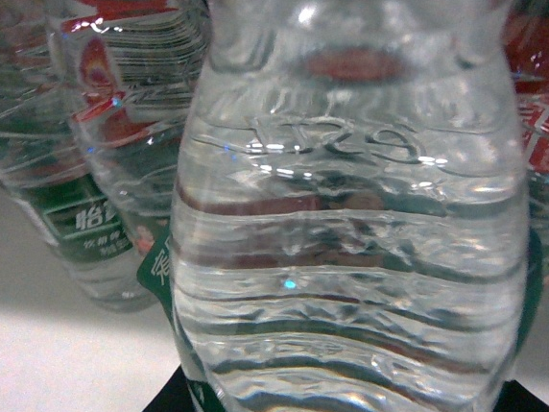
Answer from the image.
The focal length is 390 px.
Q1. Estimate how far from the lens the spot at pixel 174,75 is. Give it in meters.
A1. Around 0.130 m.

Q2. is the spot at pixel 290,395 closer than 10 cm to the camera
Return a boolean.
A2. True

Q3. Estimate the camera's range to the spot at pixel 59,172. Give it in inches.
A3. 6.8 in from the camera.

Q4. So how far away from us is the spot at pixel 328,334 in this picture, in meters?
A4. The spot at pixel 328,334 sits about 0.082 m away.

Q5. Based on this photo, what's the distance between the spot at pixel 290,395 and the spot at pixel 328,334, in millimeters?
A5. ~15 mm

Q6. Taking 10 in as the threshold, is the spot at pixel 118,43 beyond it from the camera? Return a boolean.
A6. False

